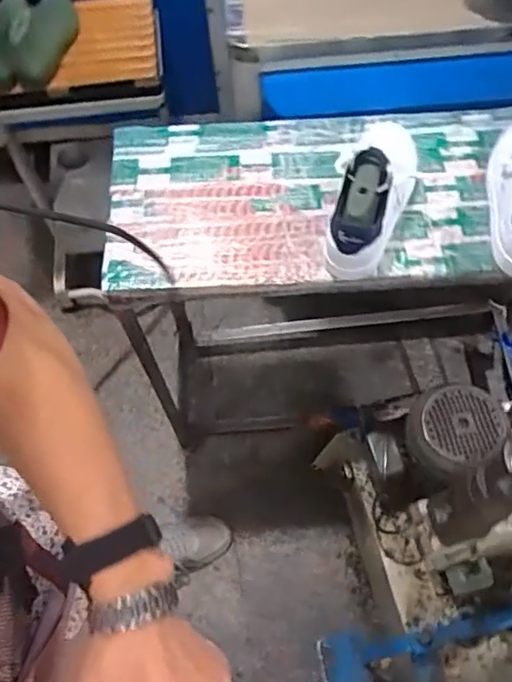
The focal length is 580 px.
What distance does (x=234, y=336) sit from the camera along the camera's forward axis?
154.7 centimetres

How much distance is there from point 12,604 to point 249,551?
0.936 metres

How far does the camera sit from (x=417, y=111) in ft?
3.163

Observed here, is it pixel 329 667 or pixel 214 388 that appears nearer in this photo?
pixel 329 667

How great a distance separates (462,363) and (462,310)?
0.503 ft

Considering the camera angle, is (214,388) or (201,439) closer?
(201,439)

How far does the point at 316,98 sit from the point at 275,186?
297 millimetres

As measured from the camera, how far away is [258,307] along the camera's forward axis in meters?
1.624

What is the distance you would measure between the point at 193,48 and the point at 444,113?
829mm

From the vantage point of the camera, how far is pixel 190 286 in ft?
2.733

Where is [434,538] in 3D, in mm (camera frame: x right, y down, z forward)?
(211, 234, 676)

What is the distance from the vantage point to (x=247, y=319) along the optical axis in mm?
1620

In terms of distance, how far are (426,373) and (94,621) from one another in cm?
130.3

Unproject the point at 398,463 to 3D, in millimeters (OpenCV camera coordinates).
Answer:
(254, 218, 1019)

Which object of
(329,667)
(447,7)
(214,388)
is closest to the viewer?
(447,7)

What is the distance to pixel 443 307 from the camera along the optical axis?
1488mm

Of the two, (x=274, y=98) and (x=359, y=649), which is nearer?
(x=274, y=98)

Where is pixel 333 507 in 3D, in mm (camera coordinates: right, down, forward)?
(178, 382, 1321)

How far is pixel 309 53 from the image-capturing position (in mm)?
968

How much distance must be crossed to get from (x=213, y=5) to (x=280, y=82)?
500 millimetres

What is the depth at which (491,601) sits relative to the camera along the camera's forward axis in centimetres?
101.4

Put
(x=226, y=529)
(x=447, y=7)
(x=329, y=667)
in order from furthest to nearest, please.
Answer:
(x=226, y=529)
(x=329, y=667)
(x=447, y=7)

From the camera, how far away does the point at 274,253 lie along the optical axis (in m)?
0.850
